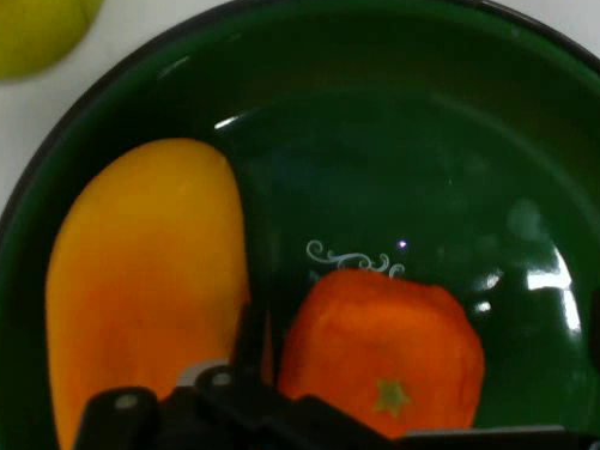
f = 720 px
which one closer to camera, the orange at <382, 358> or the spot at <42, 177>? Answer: The orange at <382, 358>
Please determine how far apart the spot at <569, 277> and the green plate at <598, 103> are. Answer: 55 mm
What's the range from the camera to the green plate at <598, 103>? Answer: 208 mm
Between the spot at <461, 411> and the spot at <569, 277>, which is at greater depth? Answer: The spot at <569, 277>
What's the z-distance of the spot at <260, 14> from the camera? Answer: 210 mm
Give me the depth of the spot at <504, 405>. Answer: 232 mm
